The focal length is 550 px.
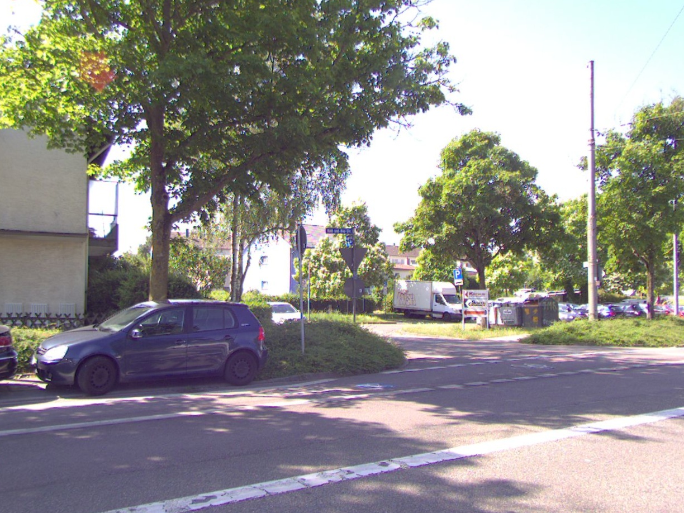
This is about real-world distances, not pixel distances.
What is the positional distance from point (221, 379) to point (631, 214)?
63.8 feet

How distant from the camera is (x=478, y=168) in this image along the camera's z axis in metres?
26.8

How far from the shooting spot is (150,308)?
29.8ft

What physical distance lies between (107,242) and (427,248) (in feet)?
61.9

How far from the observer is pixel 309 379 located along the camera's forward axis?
10.2 metres

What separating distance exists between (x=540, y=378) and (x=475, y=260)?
2005 centimetres

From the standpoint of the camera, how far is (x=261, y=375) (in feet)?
33.9

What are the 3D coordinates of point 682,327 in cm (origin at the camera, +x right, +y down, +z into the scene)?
(1266, 264, 2248)

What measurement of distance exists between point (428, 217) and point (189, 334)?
23.2 metres

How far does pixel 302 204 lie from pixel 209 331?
13.2 metres

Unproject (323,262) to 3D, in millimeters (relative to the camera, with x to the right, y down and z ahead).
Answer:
(-1619, 520, 44576)

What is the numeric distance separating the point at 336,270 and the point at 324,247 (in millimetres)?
2991

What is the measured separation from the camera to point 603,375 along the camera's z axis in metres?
10.7

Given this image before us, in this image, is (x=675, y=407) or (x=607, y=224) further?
(x=607, y=224)

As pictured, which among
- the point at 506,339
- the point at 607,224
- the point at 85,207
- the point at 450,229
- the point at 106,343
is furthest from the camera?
the point at 450,229

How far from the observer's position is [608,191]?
23.2 meters

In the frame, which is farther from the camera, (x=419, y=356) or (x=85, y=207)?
(x=85, y=207)

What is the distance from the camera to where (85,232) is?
17.6 meters

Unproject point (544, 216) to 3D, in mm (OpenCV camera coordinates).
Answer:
(10732, -2011, 31442)

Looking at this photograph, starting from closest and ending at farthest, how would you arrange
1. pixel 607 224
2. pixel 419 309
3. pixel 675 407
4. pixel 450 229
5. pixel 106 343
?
pixel 675 407 → pixel 106 343 → pixel 607 224 → pixel 450 229 → pixel 419 309

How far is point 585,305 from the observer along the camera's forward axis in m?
23.3

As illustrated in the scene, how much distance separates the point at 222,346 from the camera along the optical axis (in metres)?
9.60

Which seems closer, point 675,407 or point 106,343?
point 675,407
